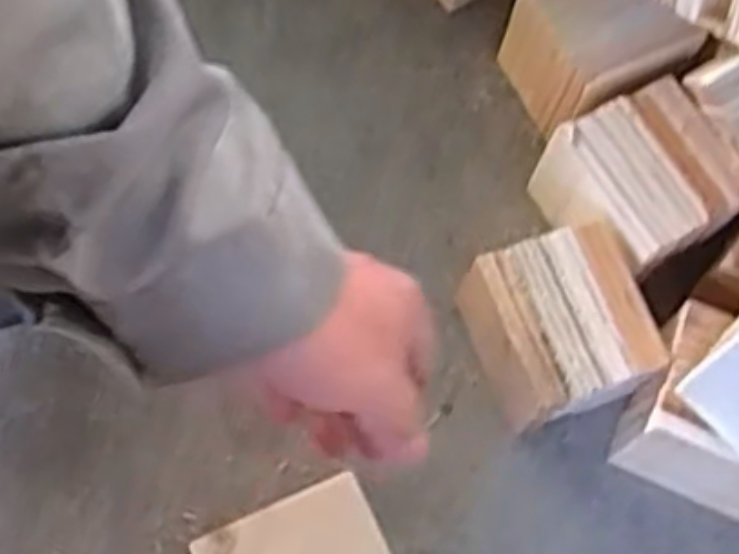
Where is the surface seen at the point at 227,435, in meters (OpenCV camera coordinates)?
(-0.084, 0.093, 0.665)

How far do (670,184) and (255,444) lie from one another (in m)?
0.288

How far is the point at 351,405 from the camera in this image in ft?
1.500

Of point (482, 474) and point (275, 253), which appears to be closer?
point (275, 253)

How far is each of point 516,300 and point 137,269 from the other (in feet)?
0.950

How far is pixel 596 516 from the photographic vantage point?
2.218 ft

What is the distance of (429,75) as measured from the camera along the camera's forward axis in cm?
76.9

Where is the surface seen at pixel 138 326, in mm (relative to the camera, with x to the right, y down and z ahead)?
(-85, 18, 415)

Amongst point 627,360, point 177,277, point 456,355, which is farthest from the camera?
point 456,355

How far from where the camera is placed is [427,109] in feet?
2.470

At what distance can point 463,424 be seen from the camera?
2.275ft

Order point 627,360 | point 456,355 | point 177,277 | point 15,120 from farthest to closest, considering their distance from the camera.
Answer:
point 456,355
point 627,360
point 177,277
point 15,120

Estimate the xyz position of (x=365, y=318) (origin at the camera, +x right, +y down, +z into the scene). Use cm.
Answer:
(-0.2, 1.6, 44.3)

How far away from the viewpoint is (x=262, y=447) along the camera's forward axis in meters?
0.665

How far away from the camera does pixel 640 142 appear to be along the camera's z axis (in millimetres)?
672

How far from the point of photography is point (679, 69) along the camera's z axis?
0.682 m

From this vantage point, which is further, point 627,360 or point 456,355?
point 456,355

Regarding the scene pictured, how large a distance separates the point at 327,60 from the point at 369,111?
47 mm

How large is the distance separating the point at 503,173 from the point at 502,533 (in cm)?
23.3

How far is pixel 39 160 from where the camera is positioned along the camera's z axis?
0.338 meters

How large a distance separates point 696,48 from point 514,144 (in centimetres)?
13.7

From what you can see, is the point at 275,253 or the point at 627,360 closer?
the point at 275,253
